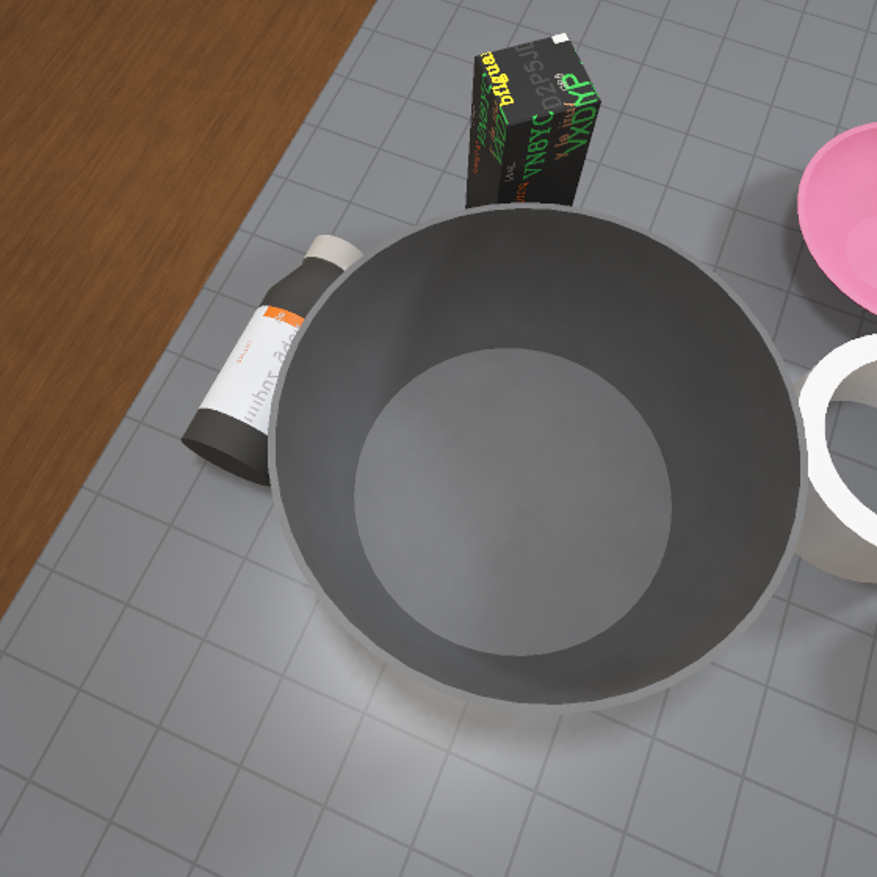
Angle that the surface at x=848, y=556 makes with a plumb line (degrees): 0
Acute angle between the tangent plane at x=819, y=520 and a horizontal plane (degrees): 90
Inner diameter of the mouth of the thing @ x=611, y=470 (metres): 0.180
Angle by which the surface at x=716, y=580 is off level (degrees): 78
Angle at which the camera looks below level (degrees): 71
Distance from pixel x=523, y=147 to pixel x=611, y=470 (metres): 0.144
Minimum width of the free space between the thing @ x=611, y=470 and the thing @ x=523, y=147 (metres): 0.017
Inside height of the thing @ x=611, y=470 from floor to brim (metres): 0.083
